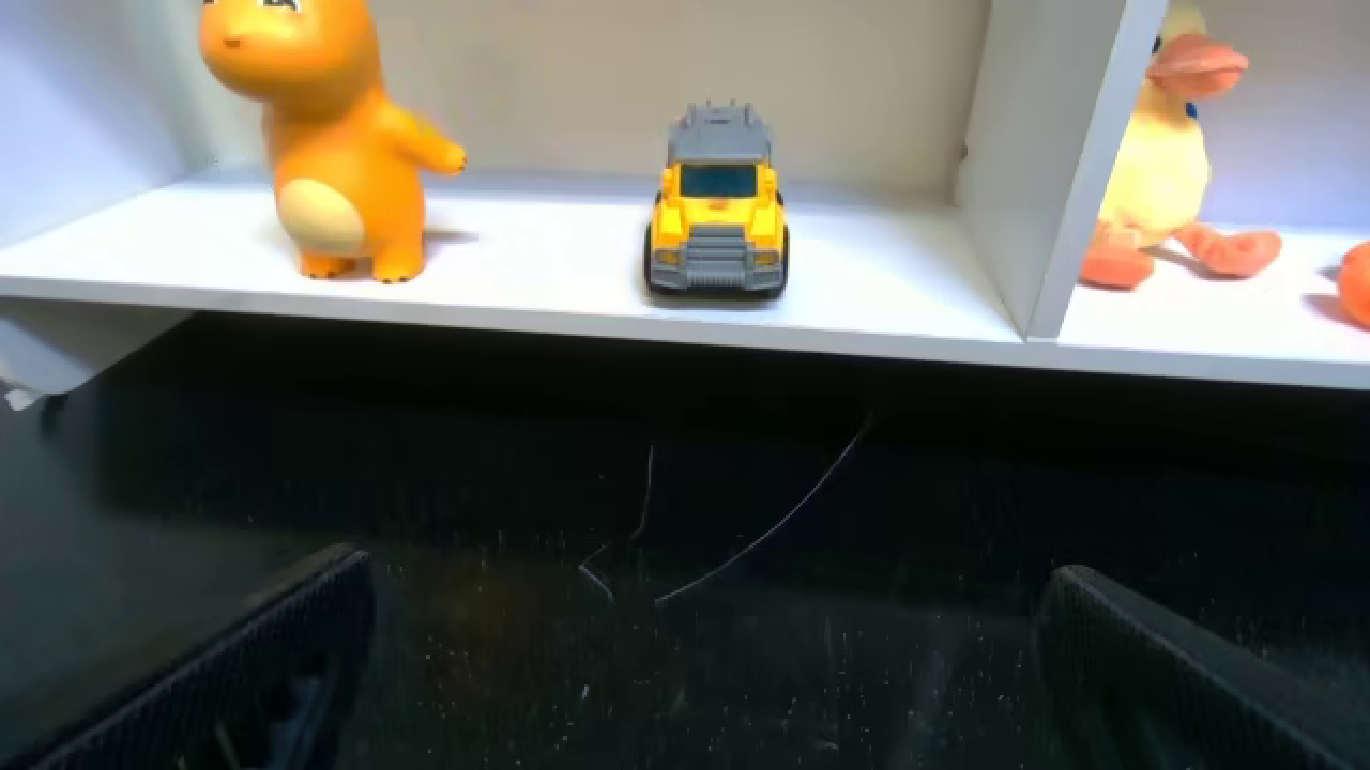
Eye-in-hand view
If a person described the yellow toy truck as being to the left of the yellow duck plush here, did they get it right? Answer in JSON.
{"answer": "yes"}
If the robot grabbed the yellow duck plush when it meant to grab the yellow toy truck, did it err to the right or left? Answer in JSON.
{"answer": "right"}
